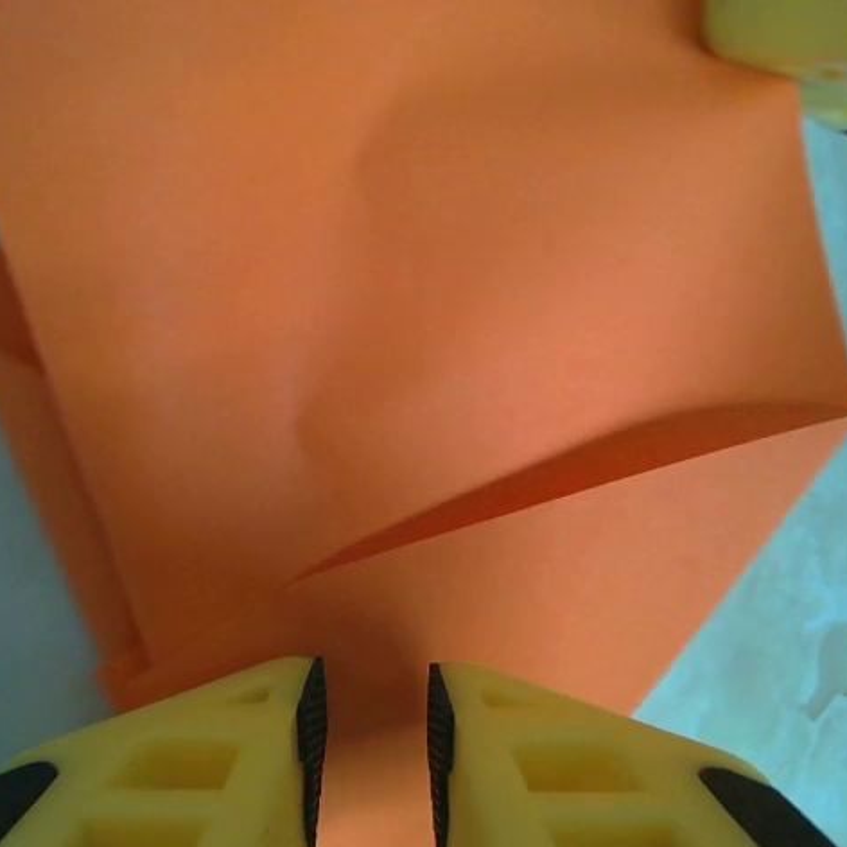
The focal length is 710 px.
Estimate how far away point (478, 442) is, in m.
0.092
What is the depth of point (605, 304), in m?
0.091
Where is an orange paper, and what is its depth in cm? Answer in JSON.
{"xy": [410, 341], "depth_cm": 8.7}
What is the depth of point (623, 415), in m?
0.096
